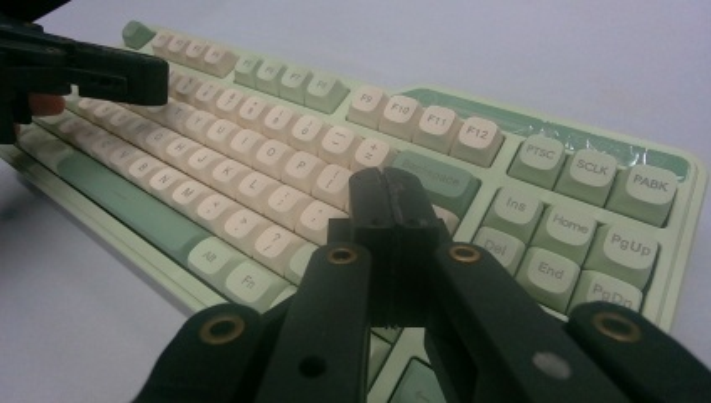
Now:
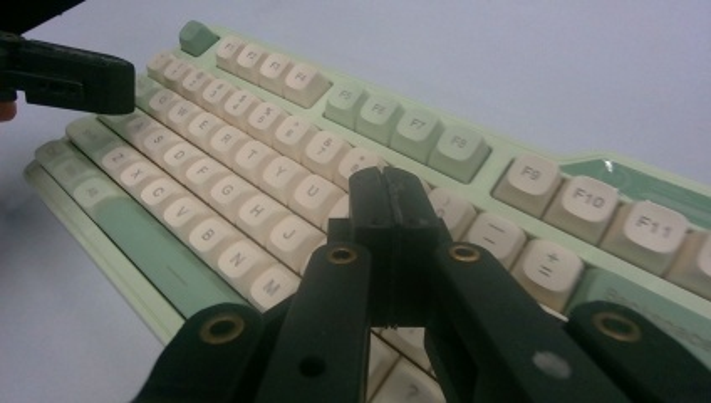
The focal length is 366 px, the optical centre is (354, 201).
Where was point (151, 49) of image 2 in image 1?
hidden
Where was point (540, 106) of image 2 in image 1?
[409, 67]
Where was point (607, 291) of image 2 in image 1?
[404, 161]
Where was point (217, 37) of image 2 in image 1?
[154, 34]
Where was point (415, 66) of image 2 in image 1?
[318, 47]
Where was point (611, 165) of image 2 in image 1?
[426, 91]
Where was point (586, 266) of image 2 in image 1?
[400, 153]
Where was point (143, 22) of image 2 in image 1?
[95, 31]
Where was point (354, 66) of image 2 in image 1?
[271, 51]
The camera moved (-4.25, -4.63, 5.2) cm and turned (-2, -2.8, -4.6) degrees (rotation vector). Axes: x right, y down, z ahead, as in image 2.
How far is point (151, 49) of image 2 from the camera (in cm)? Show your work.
In image 1: hidden, so can't triangulate
Depth by eye ~ 29.2 cm
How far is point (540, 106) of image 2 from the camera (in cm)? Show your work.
In image 1: (409, 67)
Lens distortion: small
Without the rotation = (409, 67) rotated by (2, 2.8, 4.6) degrees = (440, 57)
Parallax in x = 440 - 540 = -100 px
Pixels from centre = 440 - 354 = 86 px
Depth = (focal length * move right - pixels from centre * move ahead) / parallax = (366 * (-4.25) - 86 * 5.2) / (-100) = (-1555.5 - 447.2) / (-100) = -2002.7 / (-100) = 20.0 cm
